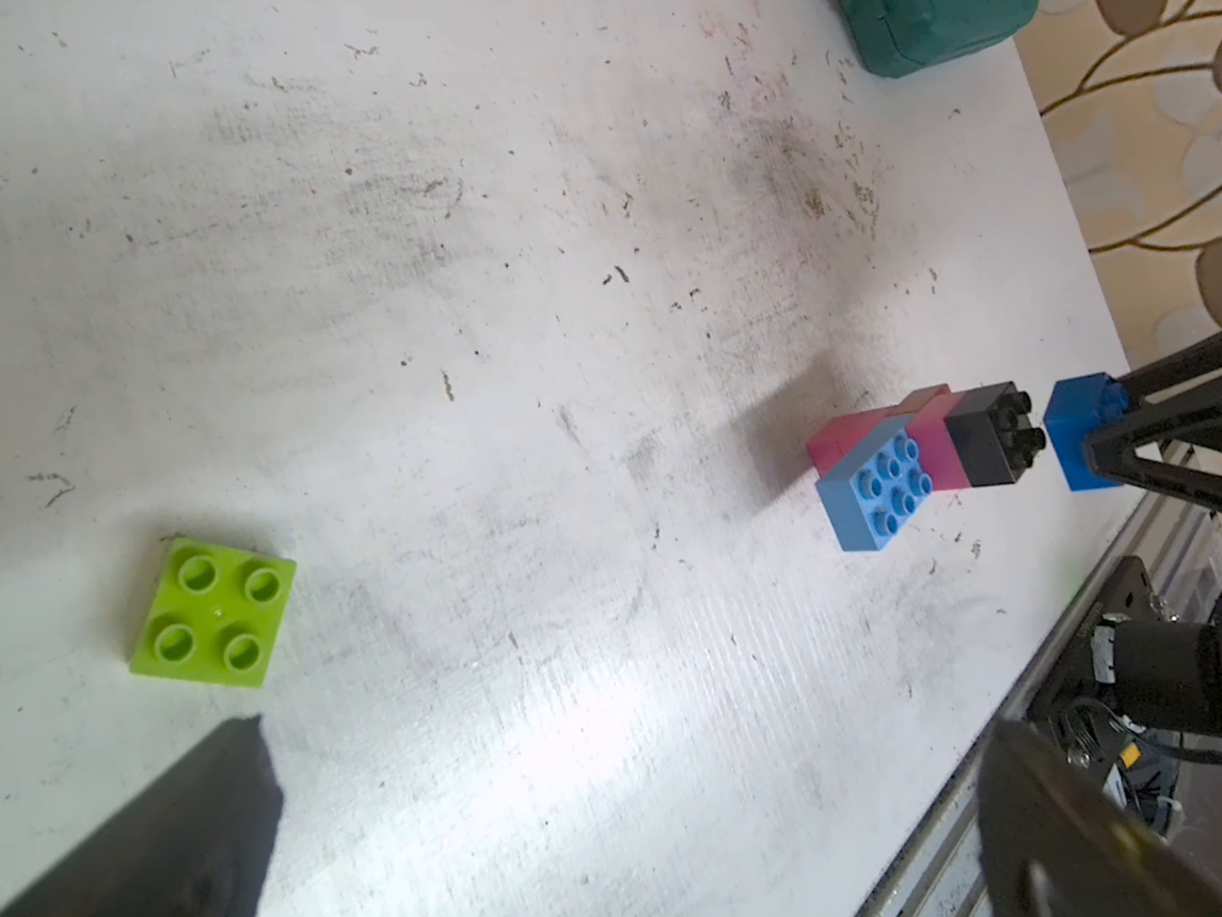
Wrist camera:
**Now determine: the lime green lego brick near (x=219, y=605) or the light blue brick near (x=874, y=490), which is farther from the camera?**
the light blue brick

**Does the light blue brick near (x=874, y=490) stretch wider than 2.4 centimetres? Yes or no?**
yes

